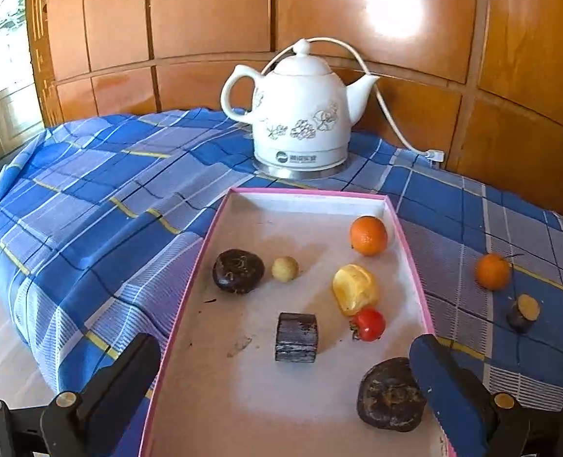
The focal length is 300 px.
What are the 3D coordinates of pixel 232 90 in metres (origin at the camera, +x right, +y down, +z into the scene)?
(-0.114, -0.324, 0.644)

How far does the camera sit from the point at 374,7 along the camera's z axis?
40.4cm

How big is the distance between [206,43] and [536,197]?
2.570ft

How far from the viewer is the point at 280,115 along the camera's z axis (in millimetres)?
386

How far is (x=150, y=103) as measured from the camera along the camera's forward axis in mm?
781

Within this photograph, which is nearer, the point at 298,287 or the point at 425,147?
the point at 298,287

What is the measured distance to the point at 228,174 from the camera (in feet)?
1.456

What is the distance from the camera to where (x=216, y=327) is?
231mm

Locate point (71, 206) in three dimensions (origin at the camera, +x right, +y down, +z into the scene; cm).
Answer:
(-33.7, -4.0, 39.7)

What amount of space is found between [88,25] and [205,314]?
1.094 meters

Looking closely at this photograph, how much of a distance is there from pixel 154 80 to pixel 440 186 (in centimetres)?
76.8

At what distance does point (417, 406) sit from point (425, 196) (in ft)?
1.057

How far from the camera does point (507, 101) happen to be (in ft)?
1.244

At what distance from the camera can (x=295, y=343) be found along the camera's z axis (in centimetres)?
18.5

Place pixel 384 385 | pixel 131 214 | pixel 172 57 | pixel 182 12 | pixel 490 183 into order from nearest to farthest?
1. pixel 384 385
2. pixel 131 214
3. pixel 490 183
4. pixel 182 12
5. pixel 172 57

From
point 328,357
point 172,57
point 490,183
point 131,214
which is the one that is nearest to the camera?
point 328,357

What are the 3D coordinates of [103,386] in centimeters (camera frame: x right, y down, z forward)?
(-5.2, 4.5, 6.6)

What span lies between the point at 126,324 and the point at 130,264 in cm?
8.5

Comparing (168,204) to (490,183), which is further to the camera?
(490,183)

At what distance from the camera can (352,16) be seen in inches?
17.07

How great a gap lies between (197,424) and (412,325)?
7.18 inches

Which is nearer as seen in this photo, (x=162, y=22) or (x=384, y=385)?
(x=384, y=385)

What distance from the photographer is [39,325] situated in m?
0.221
